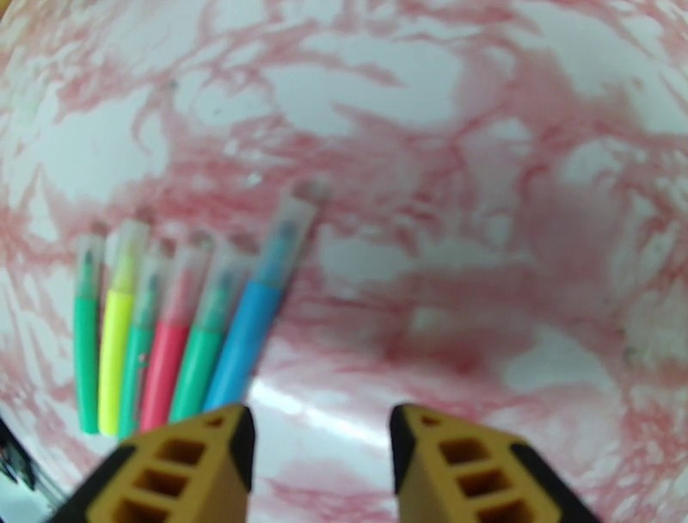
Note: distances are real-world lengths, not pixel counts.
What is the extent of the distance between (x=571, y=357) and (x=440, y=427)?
94 millimetres

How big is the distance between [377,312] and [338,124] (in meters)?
0.08

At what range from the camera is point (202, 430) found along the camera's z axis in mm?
71

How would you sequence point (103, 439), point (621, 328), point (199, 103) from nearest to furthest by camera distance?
point (621, 328) < point (199, 103) < point (103, 439)

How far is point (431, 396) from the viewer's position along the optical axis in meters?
0.14

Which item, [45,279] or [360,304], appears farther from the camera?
[45,279]

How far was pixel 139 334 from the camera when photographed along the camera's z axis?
15.1cm

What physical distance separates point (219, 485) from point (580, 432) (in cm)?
16.2

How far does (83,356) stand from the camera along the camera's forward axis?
0.16 meters

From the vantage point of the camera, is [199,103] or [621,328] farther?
[199,103]

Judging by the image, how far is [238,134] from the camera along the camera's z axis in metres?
0.15

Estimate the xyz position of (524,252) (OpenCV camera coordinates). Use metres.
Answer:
(0.080, 0.002, 0.127)

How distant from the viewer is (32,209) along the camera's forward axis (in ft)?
0.63

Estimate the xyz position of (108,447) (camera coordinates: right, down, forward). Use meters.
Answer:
(-0.146, 0.134, 0.177)

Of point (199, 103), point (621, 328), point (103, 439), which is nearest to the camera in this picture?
point (621, 328)

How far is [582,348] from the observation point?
0.12 meters

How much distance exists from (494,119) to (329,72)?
0.242 ft

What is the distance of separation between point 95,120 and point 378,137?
17.0cm

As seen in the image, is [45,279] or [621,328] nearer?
[621,328]

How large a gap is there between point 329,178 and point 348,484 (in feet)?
0.46

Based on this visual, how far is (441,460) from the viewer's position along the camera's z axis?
6.1cm

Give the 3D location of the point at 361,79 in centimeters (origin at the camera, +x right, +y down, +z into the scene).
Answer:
(1.6, -7.2, 14.1)

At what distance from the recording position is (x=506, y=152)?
0.421 feet
